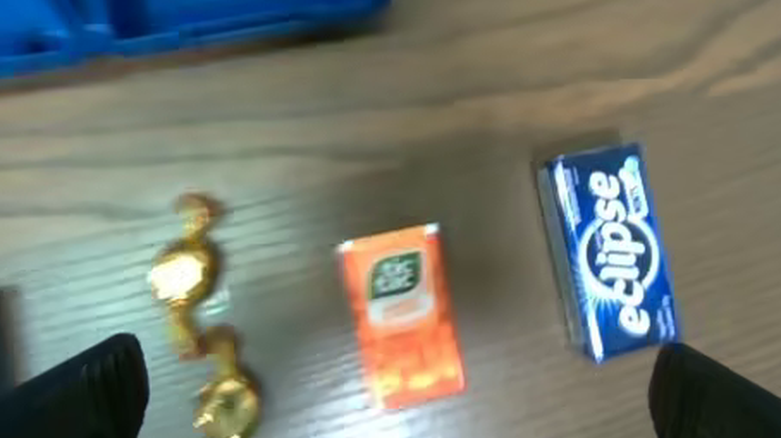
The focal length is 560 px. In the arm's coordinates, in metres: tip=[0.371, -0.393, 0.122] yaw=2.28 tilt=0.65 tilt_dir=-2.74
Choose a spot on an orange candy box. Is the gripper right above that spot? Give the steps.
Orange candy box: at (403, 313)
Going straight down, the gripper lands at: (336, 307)
Offset right in the image: about 0.022 m
Offset up in the image: about 0.000 m
Image right, in the arm's axes = (cos(yaw), sin(yaw)) = (cos(2.28), sin(2.28)) = (-0.651, 0.759)
Image up, in the arm's axes = (-sin(yaw), cos(yaw)) = (-0.759, -0.651)
Move = offset right * image right + offset up * image up = 0.022 * (-0.651, 0.759) + 0.000 * (-0.759, -0.651) = (-0.014, 0.017) m
Goal = tip + move = (0.371, -0.393) + (-0.014, 0.017) = (0.357, -0.376) m
Length of the move = sqrt((-0.014)^2 + 0.017^2) = 0.022 m
Lined up (within 0.02 m)? 0.022 >= 0.02, so no
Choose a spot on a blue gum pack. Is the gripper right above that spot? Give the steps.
Blue gum pack: at (609, 255)
Going straight down, the gripper lands at: (336, 307)
Offset right in the image: about 0.099 m
Offset up in the image: about 0.022 m
Image right, in the arm's axes = (cos(yaw), sin(yaw)) = (cos(2.28), sin(2.28)) = (-0.651, 0.759)
Image up, in the arm's axes = (-sin(yaw), cos(yaw)) = (-0.759, -0.651)
Move = offset right * image right + offset up * image up = 0.099 * (-0.651, 0.759) + 0.022 * (-0.759, -0.651) = (-0.081, 0.061) m
Goal = tip + move = (0.371, -0.393) + (-0.081, 0.061) = (0.290, -0.332) m
Length of the move = sqrt((-0.081)^2 + 0.061^2) = 0.101 m
Lined up (within 0.02 m)? 0.101 >= 0.02, so no
